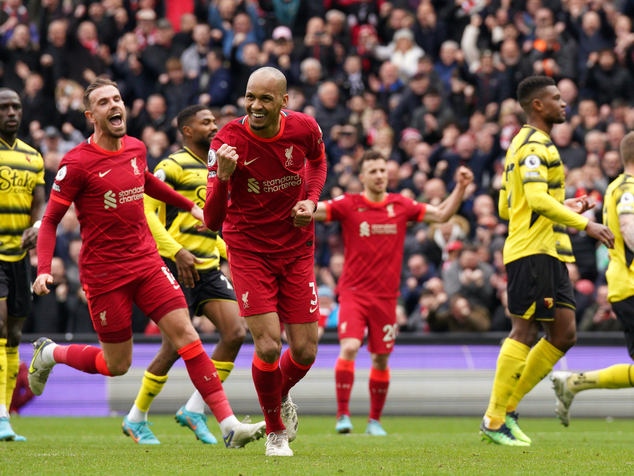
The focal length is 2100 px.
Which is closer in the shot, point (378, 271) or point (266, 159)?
point (266, 159)

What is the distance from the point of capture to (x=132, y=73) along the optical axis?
3744 cm

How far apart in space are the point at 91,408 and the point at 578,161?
7.53m

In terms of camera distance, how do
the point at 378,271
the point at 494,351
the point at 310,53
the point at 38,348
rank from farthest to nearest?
the point at 310,53 → the point at 494,351 → the point at 378,271 → the point at 38,348

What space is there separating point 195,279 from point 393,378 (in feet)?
35.9

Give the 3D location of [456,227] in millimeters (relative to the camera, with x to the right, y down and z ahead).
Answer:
(1951, -154, 29511)

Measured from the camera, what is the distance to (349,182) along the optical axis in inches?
1185

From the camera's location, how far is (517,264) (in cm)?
1760

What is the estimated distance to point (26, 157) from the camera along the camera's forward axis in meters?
19.0

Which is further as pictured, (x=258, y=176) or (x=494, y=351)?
(x=494, y=351)

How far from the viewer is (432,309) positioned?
1098 inches

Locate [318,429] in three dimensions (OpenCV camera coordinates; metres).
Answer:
(0.02, 2.08, 22.87)

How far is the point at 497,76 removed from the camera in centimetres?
3196

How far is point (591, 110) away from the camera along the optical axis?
96.7 feet

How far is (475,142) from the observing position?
102 ft

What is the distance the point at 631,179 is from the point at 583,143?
11312 mm

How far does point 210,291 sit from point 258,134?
4841mm

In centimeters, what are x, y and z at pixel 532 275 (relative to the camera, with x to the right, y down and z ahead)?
(177, 30, 1732)

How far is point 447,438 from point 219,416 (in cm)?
542

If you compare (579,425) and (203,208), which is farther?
(579,425)

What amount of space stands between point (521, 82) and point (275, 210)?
5429 millimetres

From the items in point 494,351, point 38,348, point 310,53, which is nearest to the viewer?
point 38,348

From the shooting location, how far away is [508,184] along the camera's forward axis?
1805 centimetres
